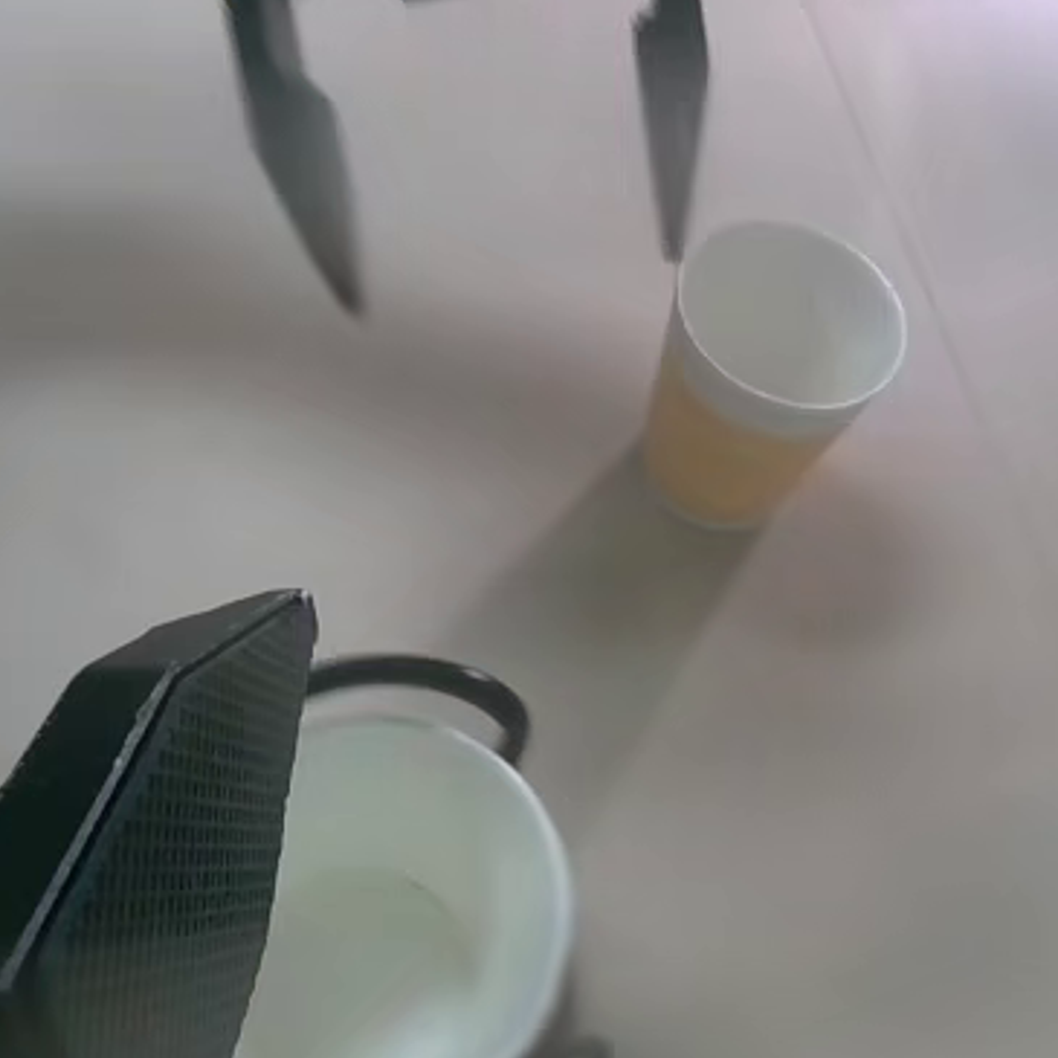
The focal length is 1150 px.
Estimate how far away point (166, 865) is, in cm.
7.1
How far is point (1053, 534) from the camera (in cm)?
42.3
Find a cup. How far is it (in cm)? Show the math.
Position in the image: (784, 337)
Opposite edges: (650, 472), (854, 249)
Apparent size = √((854 − 650)² + (472 − 249)²) = 302 px
True size ≈ 9.6 cm
Depth = focal length × true size / apparent size = 1150 × 9.6 / 302 = 36.6 cm
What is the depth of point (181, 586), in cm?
33.9
